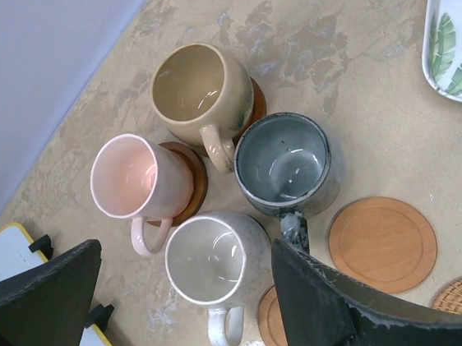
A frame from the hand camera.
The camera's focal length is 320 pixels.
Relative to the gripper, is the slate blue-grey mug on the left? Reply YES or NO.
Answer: NO
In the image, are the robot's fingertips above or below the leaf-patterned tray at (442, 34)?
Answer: The robot's fingertips appear below the leaf-patterned tray at (442, 34) in the image.
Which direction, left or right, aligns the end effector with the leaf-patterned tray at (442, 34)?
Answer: My answer: right.
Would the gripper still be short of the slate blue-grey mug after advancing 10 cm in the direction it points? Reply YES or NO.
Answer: YES
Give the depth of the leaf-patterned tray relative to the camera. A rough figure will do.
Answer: Roughly 30 cm from the viewpoint.
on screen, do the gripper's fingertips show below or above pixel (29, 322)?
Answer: The gripper's fingertips appear above pixel (29, 322) in the photo.
